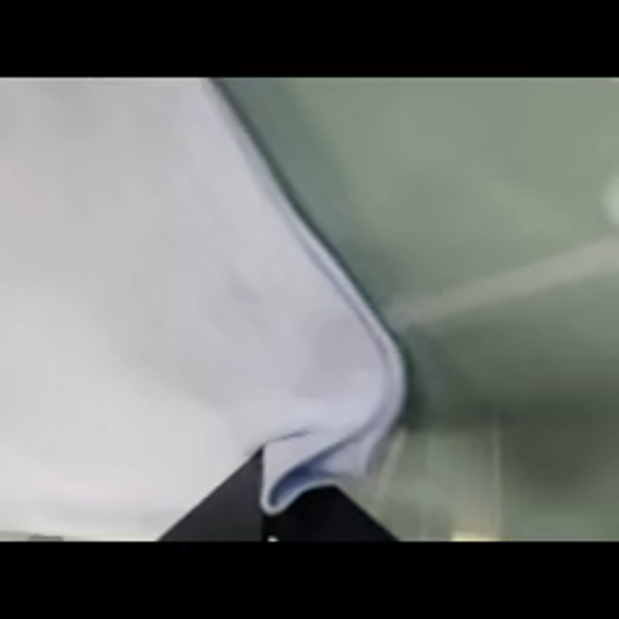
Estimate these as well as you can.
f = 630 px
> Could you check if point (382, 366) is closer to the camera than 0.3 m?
yes
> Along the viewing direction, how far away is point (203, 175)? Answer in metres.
0.136 m
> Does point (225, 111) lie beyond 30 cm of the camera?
no
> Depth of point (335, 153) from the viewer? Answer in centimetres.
12.2 cm
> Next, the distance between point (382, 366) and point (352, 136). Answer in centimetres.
5.5 cm
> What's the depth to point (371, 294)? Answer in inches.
5.6 in
